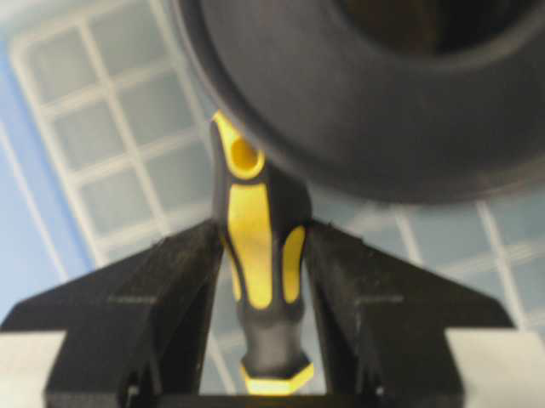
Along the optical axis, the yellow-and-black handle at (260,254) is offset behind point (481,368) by 6 cm.
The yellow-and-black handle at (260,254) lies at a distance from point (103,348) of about 6 cm.
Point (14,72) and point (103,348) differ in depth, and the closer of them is point (103,348).
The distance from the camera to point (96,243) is 19 cm.
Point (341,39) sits 9 cm from the camera.
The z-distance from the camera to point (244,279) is 14 cm.
